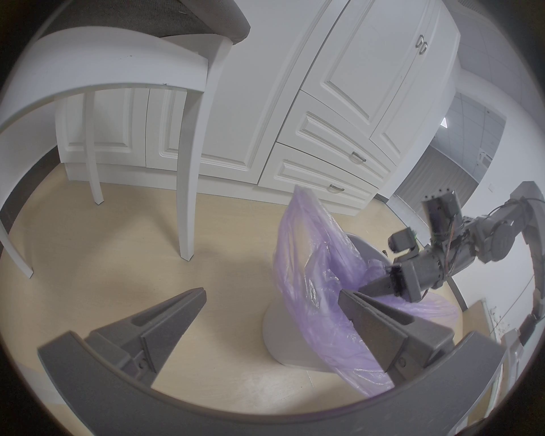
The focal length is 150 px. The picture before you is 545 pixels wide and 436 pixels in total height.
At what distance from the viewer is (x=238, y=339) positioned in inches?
9.68

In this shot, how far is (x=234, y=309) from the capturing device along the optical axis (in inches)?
11.47

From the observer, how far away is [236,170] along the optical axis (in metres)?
0.495

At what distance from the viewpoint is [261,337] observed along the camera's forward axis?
0.266 metres

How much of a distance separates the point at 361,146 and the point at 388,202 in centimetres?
237.9

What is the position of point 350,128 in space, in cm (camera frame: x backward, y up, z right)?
(-48.1, 35.6, 30.8)

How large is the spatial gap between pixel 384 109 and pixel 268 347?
90.0cm

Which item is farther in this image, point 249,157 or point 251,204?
point 251,204

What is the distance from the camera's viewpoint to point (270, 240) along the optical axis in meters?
0.500

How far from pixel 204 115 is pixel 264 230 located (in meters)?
0.414

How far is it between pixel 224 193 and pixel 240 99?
1.101ft

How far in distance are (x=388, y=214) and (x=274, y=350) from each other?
7.041 feet

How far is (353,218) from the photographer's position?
37.90 inches

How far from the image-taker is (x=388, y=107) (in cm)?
43.4

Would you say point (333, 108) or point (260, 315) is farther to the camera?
point (333, 108)

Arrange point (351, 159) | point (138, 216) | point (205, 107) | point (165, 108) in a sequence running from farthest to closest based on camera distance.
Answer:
point (351, 159) > point (138, 216) > point (165, 108) > point (205, 107)

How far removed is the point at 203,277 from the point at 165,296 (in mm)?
98

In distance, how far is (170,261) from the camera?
30.7 cm

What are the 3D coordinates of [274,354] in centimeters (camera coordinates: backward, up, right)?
(-22.5, -26.5, 0.5)

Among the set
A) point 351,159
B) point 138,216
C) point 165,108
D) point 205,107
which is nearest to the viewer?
point 205,107

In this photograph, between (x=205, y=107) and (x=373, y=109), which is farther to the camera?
(x=373, y=109)

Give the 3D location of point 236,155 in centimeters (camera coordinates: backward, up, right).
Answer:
(-45.5, 21.0, -12.0)

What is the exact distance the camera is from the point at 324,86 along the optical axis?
35.2 centimetres
